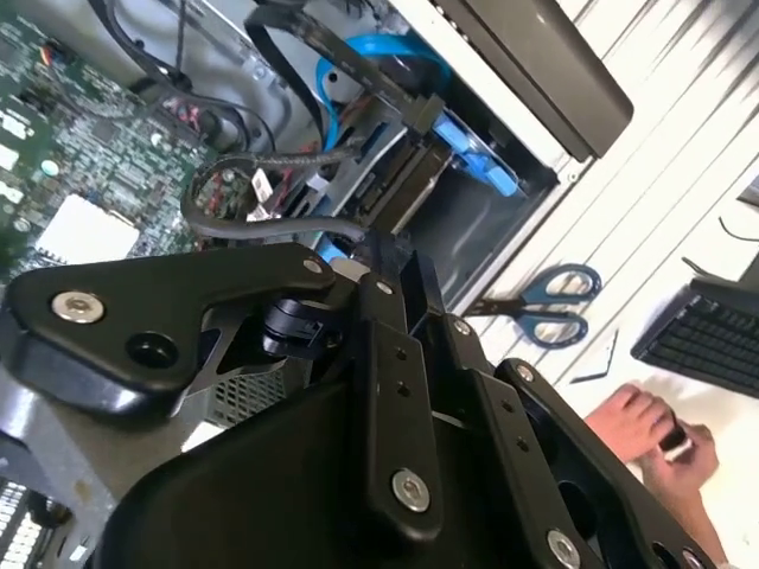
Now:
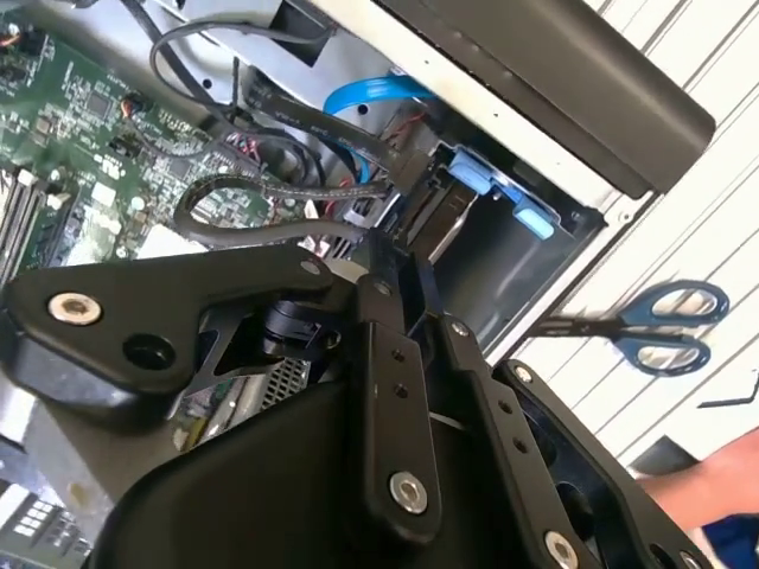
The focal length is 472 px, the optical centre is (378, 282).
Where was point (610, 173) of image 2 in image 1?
[563, 138]
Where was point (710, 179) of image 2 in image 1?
[589, 177]
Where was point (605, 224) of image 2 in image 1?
[557, 182]
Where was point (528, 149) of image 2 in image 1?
[505, 111]
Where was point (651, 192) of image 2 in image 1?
[591, 157]
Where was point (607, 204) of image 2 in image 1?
[561, 164]
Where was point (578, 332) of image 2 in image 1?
[488, 311]
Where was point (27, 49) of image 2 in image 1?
out of view
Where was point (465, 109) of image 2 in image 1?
[459, 69]
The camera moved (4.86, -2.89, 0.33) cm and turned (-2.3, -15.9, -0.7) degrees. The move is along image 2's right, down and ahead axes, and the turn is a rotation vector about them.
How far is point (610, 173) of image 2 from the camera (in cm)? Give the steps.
Match in image 1: (563, 138)
Lens distortion: small
Without the rotation = (563, 138) rotated by (2.3, 15.9, 0.7) degrees = (744, 94)
Disparity in x = 744 - 610 = 134 px
Pixels from centre = 744 - 378 = 366 px
Depth = (focal length * move right - pixels from centre * move ahead) / disparity = (472 * 4.86 - 366 * 0.33) / 134 = (2293.92 - 120.78) / 134 = 2173.14 / 134 = 16.2 cm
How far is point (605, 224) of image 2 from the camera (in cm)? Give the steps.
Match in image 1: (557, 182)
Lens distortion: small
Without the rotation = (557, 182) rotated by (2.3, 15.9, 0.7) degrees = (734, 147)
Disparity in x = 734 - 605 = 129 px
Pixels from centre = 734 - 378 = 356 px
Depth = (focal length * move right - pixels from centre * move ahead) / disparity = (472 * 4.86 - 356 * 0.33) / 129 = (2293.92 - 117.48) / 129 = 2176.44 / 129 = 16.9 cm
